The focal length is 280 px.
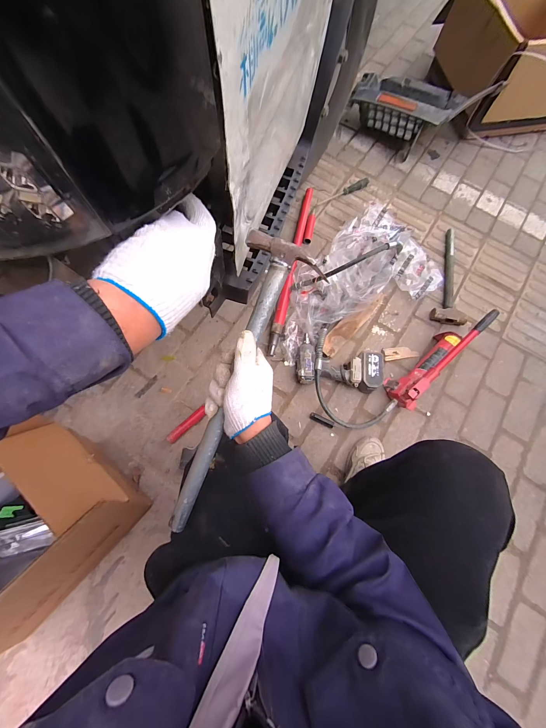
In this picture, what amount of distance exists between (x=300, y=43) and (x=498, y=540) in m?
0.67

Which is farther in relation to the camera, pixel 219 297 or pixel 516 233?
pixel 516 233

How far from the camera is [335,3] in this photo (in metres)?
0.43

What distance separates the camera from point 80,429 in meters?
0.83

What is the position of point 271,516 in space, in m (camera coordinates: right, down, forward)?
(-0.002, 0.205, 0.375)

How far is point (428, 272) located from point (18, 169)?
44.82 inches

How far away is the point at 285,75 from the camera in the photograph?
352 mm

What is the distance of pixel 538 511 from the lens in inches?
31.38

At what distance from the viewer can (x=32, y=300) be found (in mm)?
192

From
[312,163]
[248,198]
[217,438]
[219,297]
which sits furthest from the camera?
[312,163]

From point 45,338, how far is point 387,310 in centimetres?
99.6

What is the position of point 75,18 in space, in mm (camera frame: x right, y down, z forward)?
(-122, -213, 171)

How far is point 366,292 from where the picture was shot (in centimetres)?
88.8

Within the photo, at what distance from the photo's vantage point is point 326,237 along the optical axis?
1.05 m

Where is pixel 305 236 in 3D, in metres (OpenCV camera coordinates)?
(0.122, -0.477, 1.044)

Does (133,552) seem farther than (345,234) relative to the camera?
No

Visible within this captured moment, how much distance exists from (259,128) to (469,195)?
1252 mm

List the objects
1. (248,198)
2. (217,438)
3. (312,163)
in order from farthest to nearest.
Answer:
(312,163) → (217,438) → (248,198)

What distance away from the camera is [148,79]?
208 mm

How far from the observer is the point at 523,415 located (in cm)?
87.7

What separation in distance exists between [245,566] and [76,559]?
48.3 cm

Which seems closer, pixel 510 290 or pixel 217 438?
pixel 217 438

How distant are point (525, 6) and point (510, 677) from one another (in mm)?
2572
